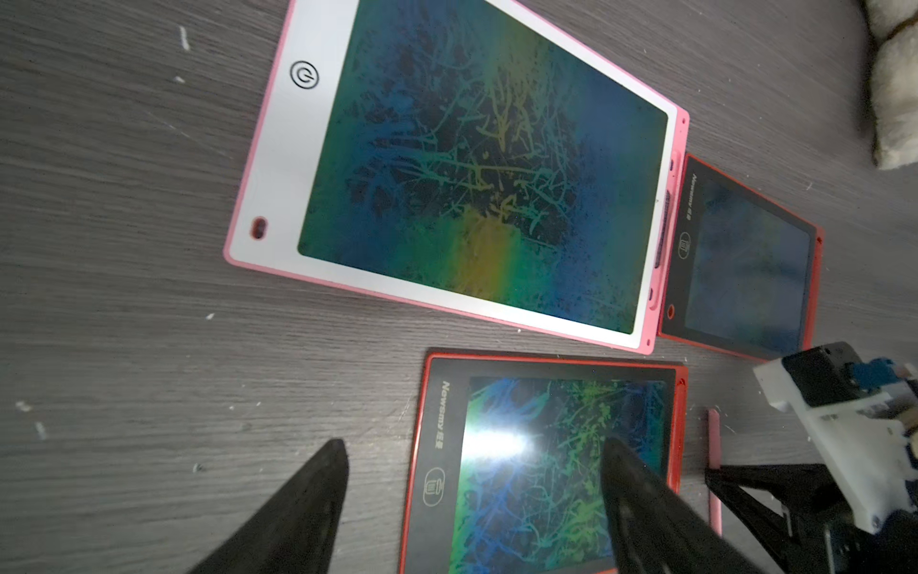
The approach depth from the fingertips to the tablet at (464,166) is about 14cm.
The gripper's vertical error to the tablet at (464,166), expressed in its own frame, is 6cm up.
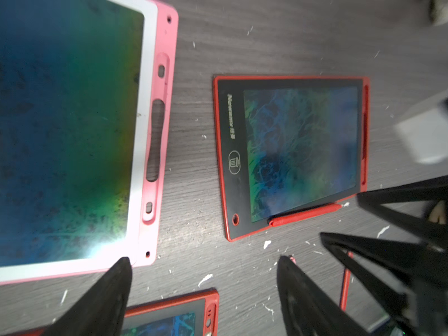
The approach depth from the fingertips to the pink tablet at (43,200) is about 4cm.
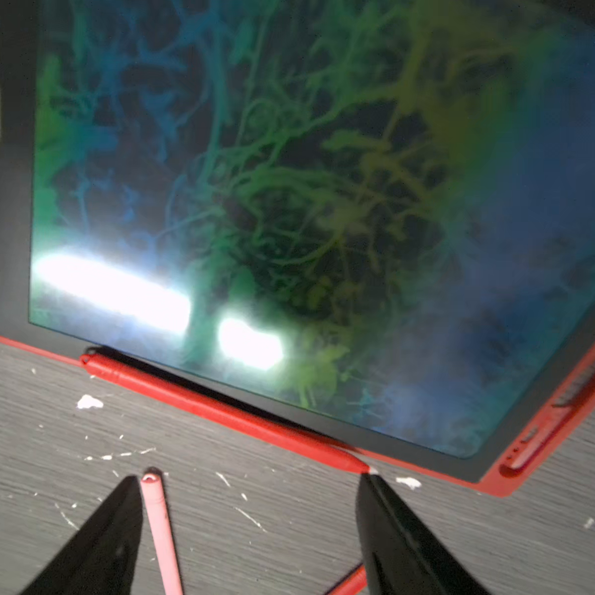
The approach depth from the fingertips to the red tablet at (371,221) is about 3cm.
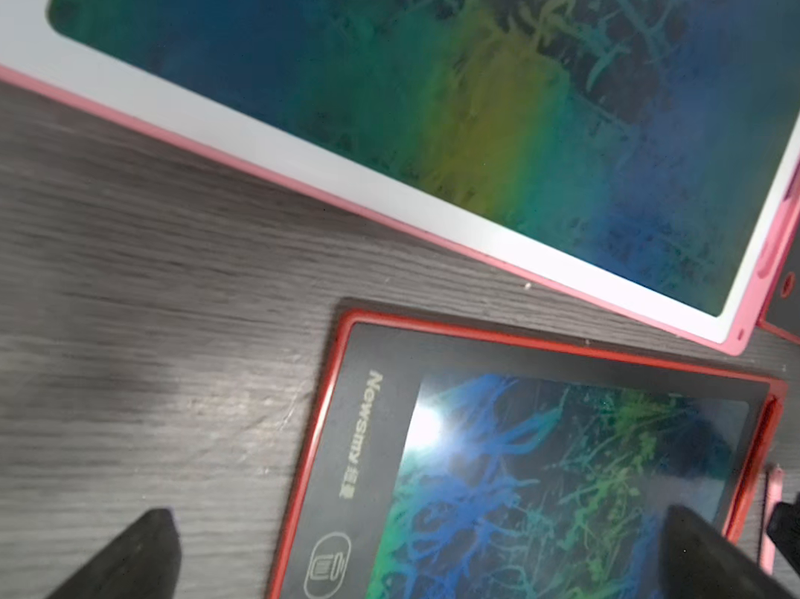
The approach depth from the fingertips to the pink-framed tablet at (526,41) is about 9cm.
